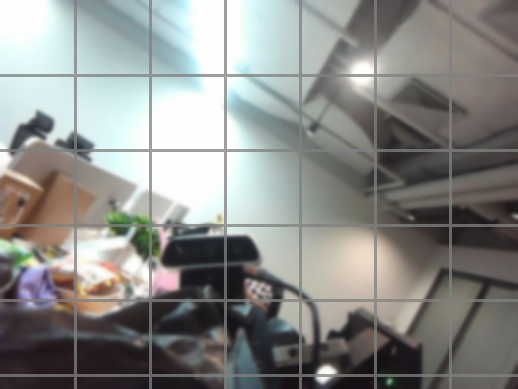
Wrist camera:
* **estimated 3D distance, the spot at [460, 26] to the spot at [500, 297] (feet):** 10
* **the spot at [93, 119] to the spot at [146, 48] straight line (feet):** 4
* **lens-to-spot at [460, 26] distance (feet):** 9
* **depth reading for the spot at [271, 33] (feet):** 11
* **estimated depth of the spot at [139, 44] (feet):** 17
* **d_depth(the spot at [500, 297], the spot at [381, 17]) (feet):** 4
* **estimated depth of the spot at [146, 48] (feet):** 17
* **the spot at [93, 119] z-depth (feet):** 16
